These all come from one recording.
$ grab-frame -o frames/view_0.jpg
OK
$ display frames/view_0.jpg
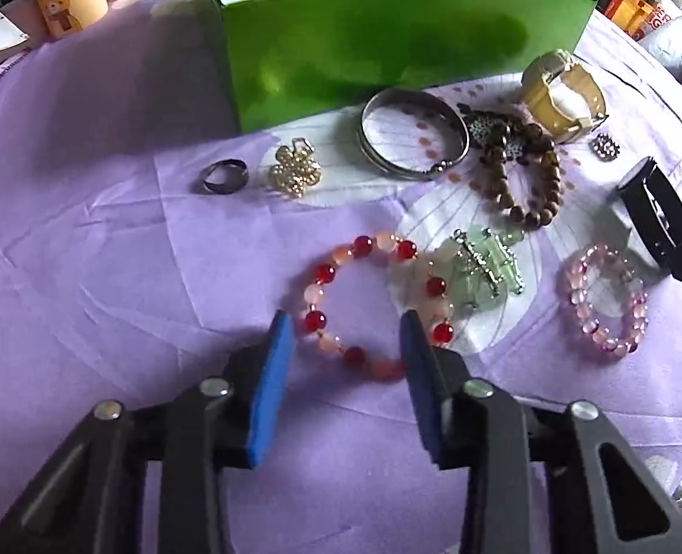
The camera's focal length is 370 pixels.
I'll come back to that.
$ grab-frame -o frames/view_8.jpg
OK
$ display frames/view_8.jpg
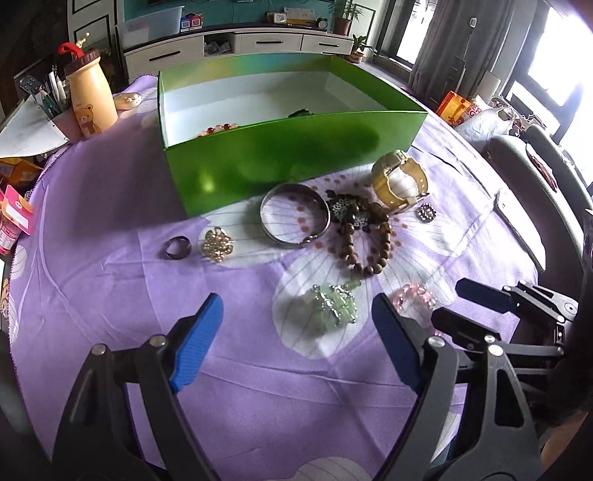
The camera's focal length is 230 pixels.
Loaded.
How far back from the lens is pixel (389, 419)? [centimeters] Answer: approx. 11.0 centimeters
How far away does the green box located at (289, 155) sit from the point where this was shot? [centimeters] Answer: approx. 17.3 centimeters
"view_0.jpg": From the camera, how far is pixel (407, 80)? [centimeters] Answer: approx. 18.2 centimeters
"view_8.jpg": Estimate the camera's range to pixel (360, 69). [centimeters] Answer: approx. 26.3 centimeters
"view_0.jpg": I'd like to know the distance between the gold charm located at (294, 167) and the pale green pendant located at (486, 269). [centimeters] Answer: approx. 9.3 centimeters
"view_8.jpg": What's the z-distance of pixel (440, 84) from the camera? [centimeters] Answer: approx. 148.9 centimeters
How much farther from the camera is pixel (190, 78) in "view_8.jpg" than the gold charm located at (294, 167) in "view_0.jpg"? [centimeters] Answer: 7.4 centimeters
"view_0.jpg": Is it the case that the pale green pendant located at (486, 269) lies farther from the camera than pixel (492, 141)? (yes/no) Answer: no
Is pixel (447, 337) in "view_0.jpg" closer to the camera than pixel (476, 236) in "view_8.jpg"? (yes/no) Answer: yes
